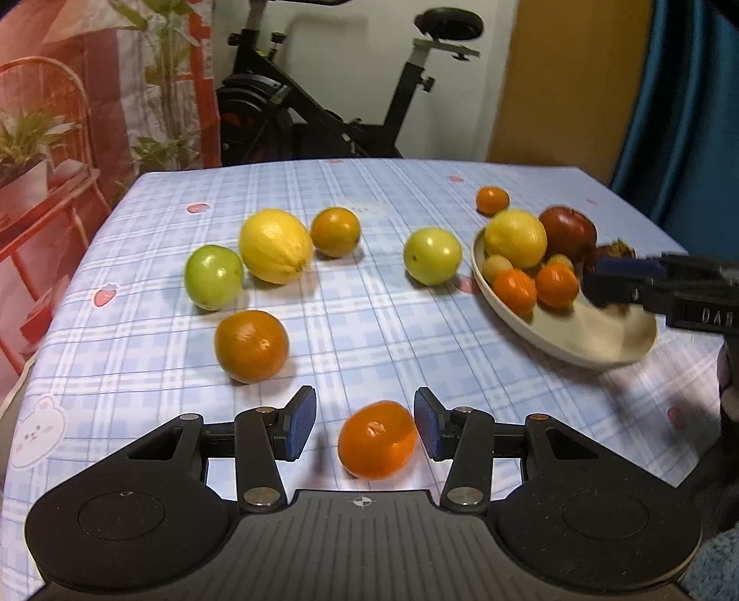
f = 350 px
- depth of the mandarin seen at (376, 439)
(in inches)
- About 5.5 inches.
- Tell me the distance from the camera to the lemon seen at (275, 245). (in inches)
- About 8.5 inches.
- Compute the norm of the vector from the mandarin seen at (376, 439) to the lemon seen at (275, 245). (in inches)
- About 5.5 inches.
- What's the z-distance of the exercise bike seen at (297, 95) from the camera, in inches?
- About 35.3 inches.
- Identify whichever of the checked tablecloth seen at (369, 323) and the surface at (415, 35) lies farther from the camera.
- The surface at (415, 35).
